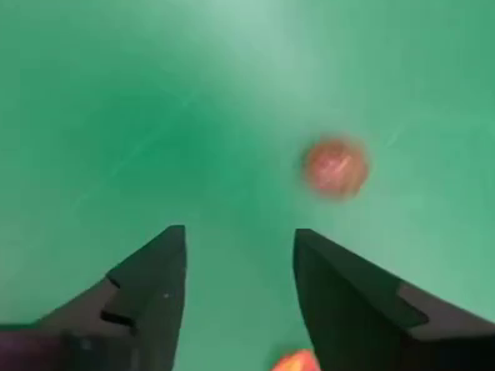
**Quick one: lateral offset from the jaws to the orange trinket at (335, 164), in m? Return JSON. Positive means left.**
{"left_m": -0.044}

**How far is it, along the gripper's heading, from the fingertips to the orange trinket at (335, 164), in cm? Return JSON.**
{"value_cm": 6.4}

